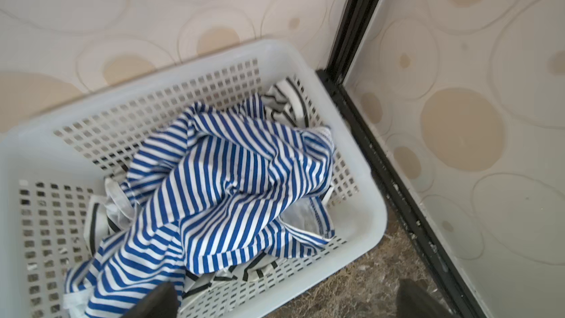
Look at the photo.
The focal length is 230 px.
Question: Would the tool's pointing direction hit within 3 centimeters of the tank tops at (230,188)?
Answer: no

Question: Give the depth of the tank tops at (230,188) relative to the camera. Report lengths in cm.
Answer: The tank tops at (230,188) sits about 23 centimeters away.

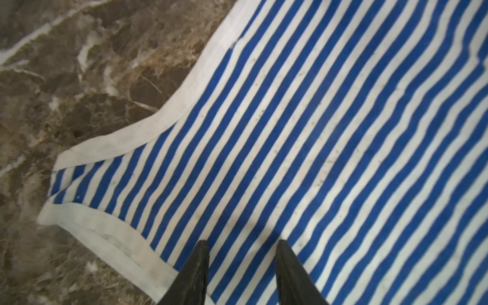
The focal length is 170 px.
Question: Give the depth of the white binding at (169,113) relative to the camera. Report lengths in cm.
Answer: The white binding at (169,113) sits about 11 centimeters away.

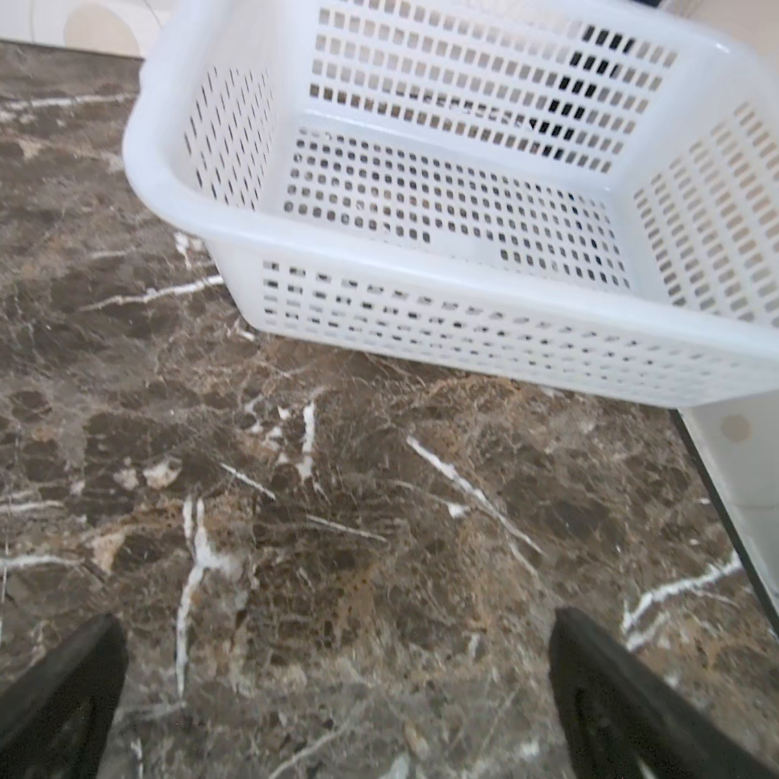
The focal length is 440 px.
Question: Give the depth of the white perforated basket at (389,252) relative to the camera. Report lengths in cm.
Answer: The white perforated basket at (389,252) sits about 15 centimeters away.

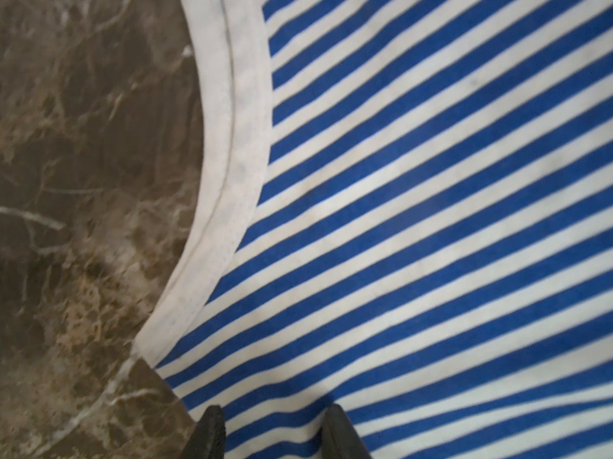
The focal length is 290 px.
Question: Give the depth of the white-trimmed armhole at (230,134) relative to the camera. Report lengths in cm.
Answer: The white-trimmed armhole at (230,134) sits about 10 centimeters away.

